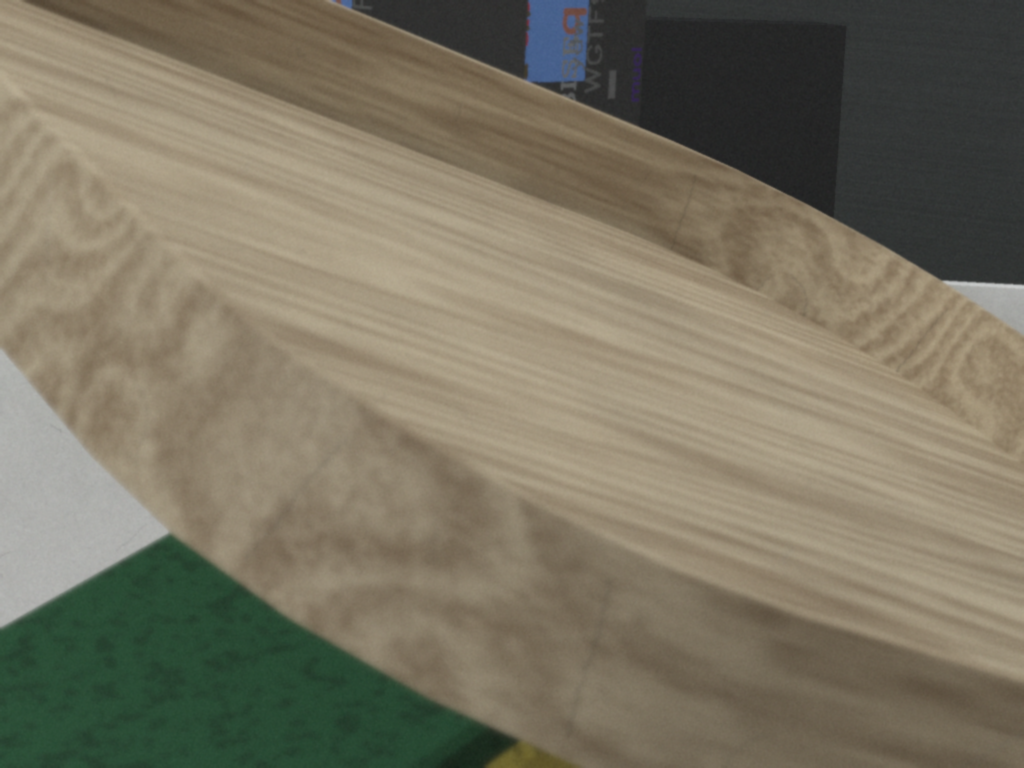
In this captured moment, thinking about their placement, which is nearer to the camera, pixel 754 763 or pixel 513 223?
pixel 754 763

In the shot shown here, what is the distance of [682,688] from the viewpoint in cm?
29.7

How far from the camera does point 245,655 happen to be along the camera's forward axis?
1.193 ft

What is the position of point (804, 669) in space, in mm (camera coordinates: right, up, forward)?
(27, -26, 302)

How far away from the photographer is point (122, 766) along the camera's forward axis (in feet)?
1.114

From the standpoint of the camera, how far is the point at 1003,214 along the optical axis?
3565 mm

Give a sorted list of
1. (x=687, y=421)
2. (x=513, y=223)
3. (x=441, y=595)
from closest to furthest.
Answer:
1. (x=441, y=595)
2. (x=687, y=421)
3. (x=513, y=223)

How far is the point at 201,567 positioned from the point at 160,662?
26mm

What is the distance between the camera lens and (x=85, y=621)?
1.230 feet

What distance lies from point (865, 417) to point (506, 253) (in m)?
0.065

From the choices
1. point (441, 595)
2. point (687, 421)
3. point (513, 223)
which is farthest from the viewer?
point (513, 223)

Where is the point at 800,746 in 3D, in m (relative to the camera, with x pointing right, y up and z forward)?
(0.027, -0.034, 0.307)

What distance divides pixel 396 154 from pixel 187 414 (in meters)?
0.225

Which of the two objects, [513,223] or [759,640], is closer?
[759,640]

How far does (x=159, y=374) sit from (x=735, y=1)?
3504 millimetres

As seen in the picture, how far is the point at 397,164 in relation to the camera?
20.31 inches

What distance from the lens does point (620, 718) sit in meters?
0.296

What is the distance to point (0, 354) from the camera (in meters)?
0.633

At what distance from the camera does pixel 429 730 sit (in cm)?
34.3

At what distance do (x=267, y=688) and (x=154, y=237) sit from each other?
0.064m

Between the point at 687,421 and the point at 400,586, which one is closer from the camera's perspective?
the point at 400,586

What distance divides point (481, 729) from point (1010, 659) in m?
0.090

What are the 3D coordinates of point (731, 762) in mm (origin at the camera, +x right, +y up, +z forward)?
(20, -35, 303)
